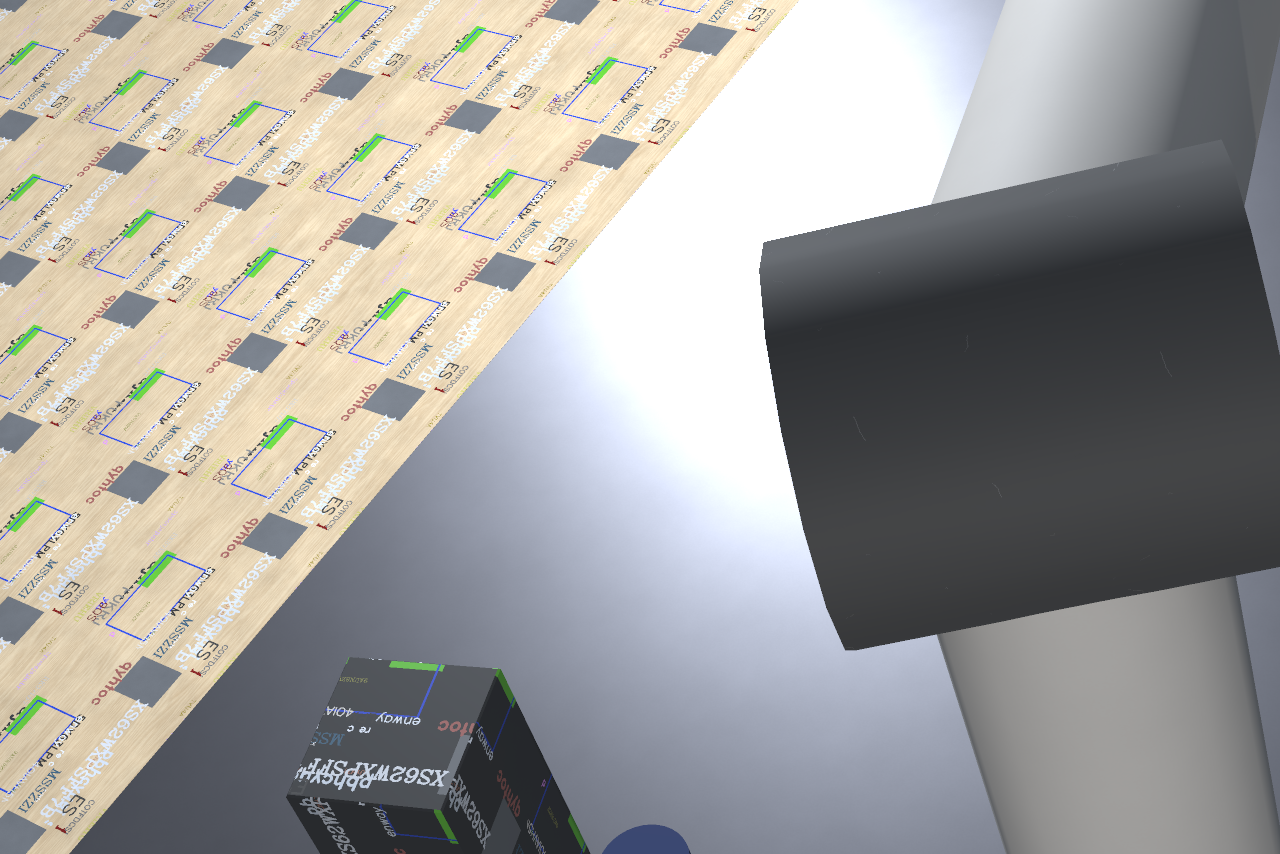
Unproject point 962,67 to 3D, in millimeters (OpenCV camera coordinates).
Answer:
(185, -207, 1572)

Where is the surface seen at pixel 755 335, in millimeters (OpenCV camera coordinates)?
(62, -49, 1464)

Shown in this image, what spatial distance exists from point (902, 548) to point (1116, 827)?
0.15 meters

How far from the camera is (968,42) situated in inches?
62.44

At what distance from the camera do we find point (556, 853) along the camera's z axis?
1117 millimetres

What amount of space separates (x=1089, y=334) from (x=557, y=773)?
2.361ft

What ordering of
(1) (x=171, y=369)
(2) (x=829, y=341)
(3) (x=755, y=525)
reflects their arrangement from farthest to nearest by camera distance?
(1) (x=171, y=369)
(3) (x=755, y=525)
(2) (x=829, y=341)

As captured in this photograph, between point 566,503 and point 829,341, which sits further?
point 566,503

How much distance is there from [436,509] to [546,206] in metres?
1.47

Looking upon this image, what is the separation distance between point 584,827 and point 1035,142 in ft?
2.13

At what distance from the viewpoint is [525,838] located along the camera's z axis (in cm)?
108.9

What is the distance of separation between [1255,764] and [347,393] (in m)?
2.07

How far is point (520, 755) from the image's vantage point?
1.08 meters

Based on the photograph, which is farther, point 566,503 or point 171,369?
point 171,369

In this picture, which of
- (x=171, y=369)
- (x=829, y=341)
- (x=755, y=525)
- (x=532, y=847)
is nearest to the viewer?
(x=829, y=341)

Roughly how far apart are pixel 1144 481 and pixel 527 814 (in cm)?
52.1

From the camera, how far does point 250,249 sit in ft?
9.75

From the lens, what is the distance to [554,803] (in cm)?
111.3

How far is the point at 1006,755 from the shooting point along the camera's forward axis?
0.73 meters

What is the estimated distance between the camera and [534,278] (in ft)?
9.22

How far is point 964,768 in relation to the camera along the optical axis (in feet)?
4.04

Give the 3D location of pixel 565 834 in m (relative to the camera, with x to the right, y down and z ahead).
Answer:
(-0.031, 0.168, 1.125)

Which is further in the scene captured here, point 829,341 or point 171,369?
point 171,369
